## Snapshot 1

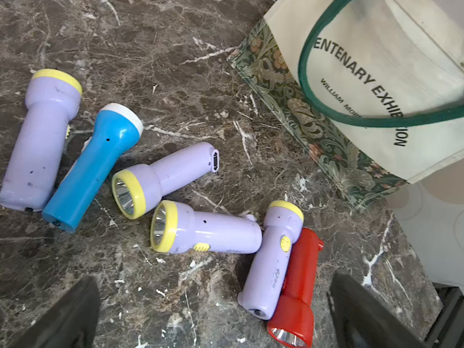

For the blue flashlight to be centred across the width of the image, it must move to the right.
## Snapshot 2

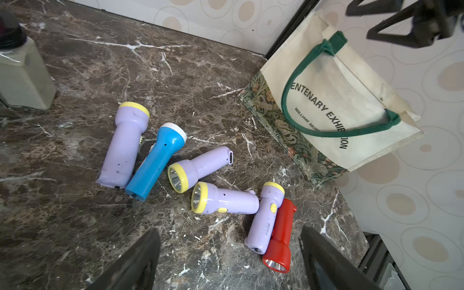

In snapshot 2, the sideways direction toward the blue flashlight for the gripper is left.
